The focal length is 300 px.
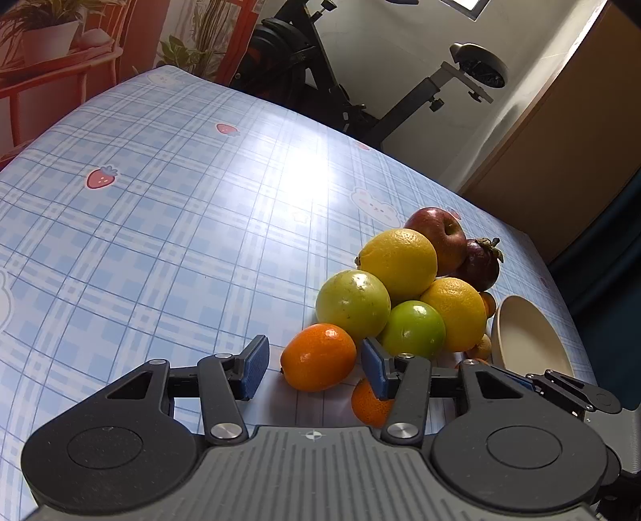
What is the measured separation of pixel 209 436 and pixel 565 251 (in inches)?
33.15

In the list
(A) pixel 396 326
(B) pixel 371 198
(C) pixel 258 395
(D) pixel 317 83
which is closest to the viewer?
(C) pixel 258 395

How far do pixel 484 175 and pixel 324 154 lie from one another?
449 mm

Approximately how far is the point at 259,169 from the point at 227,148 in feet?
0.144

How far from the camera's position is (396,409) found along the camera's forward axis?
67 millimetres

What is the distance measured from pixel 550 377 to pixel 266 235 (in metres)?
0.278

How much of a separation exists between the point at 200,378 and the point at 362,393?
0.295ft

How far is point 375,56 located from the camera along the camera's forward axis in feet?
3.289

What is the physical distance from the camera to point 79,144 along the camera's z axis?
0.640 feet

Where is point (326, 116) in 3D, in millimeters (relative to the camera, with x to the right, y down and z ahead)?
(36, -539, 955)

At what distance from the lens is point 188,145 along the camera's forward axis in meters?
0.259

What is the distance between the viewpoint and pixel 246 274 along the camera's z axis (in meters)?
0.201

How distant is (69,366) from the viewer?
11.1cm

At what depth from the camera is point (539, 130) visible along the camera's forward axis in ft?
1.519

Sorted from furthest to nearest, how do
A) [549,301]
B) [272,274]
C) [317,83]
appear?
[317,83] > [549,301] > [272,274]

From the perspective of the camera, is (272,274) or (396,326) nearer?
(396,326)

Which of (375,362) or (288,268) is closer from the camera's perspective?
(375,362)

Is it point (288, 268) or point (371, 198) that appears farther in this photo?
point (371, 198)

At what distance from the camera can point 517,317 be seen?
0.987 feet

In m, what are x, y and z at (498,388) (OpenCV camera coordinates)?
(0.055, 0.036, 0.072)

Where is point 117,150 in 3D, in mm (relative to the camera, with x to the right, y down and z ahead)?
(-182, -108, 213)

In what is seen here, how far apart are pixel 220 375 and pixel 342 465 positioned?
5.0cm

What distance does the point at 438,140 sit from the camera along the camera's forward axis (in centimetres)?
109.6
